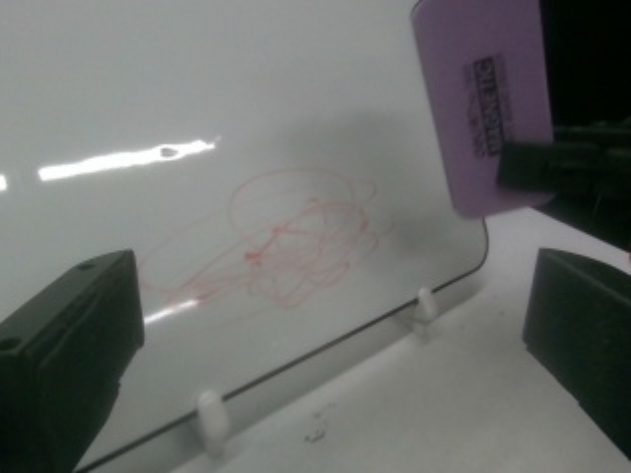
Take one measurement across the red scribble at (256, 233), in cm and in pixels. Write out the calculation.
Real span ≈ 7.3 cm
Opposite edges: (232, 192), (298, 305)
Span in the image = sqrt((298 - 232)^2 + (305 - 192)^2) = 131 px
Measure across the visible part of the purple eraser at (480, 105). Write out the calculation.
Real span ≈ 5.1 cm
Opposite edges: (434, 110), (548, 98)
Span in the image = sqrt((548 - 434)^2 + (110 - 98)^2) = 115 px
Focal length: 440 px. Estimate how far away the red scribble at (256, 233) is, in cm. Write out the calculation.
Depth = focal length * real span / span in the image = 440 * 7.3 / 131 = 24.5 cm
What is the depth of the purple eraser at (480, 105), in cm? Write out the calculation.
Depth = focal length * real span / span in the image = 440 * 5.1 / 115 = 19.5 cm
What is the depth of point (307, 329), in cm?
24.9
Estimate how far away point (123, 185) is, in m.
0.204
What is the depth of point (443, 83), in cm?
20.4
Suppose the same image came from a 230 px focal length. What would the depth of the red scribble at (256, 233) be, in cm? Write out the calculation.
Depth = focal length * real span / span in the image = 230 * 7.3 / 131 = 12.8 cm
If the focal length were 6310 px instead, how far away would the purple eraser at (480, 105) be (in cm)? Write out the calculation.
Depth = focal length * real span / span in the image = 6310 * 5.1 / 115 = 279.8 cm
